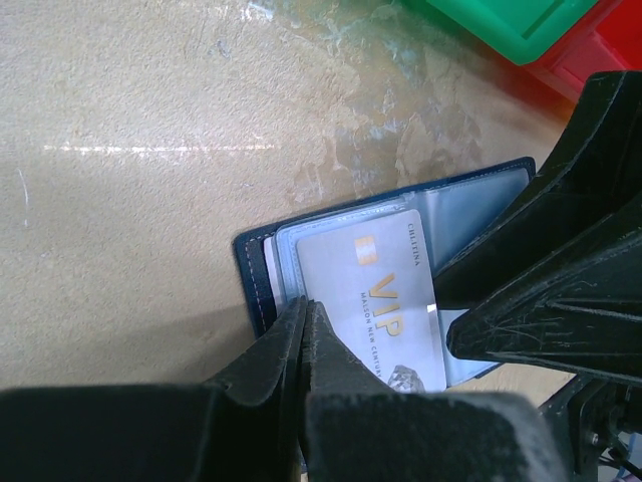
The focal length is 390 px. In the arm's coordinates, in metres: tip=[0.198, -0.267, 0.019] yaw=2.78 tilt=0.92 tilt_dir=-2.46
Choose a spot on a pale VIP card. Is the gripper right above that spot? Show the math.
Pale VIP card: pixel (366, 270)
Spot straight below the gripper: (292, 303)
Offset right in the image ≈ 0.026 m
Offset up in the image ≈ 0.014 m
Image right, in the arm's axes = (cos(yaw), sin(yaw)) = (cos(2.78), sin(2.78)) = (-0.935, 0.354)
Image up, in the arm's axes = (-sin(yaw), cos(yaw)) = (-0.354, -0.935)
Move = offset right × image right + offset up × image up = 0.026 × (-0.935, 0.354) + 0.014 × (-0.354, -0.935) = (-0.029, -0.004) m
Goal = tip + move = (0.198, -0.267) + (-0.029, -0.004) = (0.169, -0.271) m
Distance to move = √((-0.029)² + (-0.004)²) = 0.029 m
Lined up (within 0.02 m)? 0.029 ≥ 0.02, so no
